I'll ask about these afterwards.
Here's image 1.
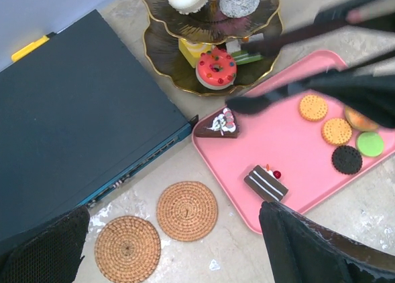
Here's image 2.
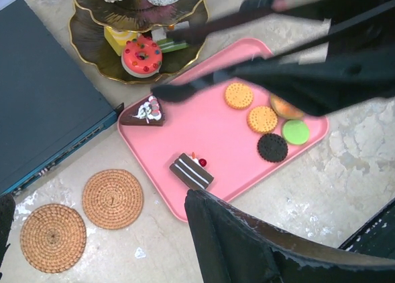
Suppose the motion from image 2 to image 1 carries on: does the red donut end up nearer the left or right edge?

right

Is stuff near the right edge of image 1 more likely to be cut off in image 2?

no

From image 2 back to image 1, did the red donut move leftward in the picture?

no

